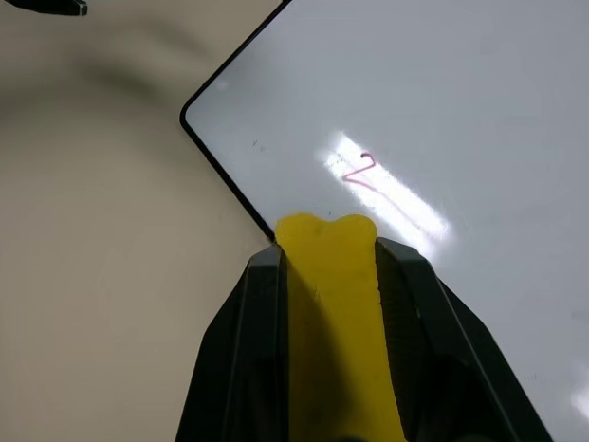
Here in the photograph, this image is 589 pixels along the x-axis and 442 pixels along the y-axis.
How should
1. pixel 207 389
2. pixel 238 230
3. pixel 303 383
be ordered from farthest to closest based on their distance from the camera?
pixel 238 230 > pixel 303 383 > pixel 207 389

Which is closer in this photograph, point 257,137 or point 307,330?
point 307,330

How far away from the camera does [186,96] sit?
24.6 centimetres

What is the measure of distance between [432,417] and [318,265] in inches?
1.69

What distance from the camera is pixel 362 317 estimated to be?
9.1cm

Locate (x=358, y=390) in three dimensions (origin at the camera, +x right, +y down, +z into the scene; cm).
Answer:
(1.4, 3.9, 8.5)

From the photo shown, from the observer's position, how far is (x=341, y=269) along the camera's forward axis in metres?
0.096

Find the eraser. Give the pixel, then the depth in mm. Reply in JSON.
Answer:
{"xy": [331, 318], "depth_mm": 92}

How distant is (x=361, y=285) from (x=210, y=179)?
0.502ft

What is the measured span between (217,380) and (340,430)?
0.120 ft

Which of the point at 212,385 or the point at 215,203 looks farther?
the point at 215,203

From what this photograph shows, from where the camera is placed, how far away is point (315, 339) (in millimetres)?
91

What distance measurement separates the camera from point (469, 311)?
0.227 ft

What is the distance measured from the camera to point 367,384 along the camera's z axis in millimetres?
85

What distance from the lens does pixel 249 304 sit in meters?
0.071

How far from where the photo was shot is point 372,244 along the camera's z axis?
10.1 centimetres

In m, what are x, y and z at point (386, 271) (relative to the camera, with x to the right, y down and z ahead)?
(0.022, 0.012, 0.089)
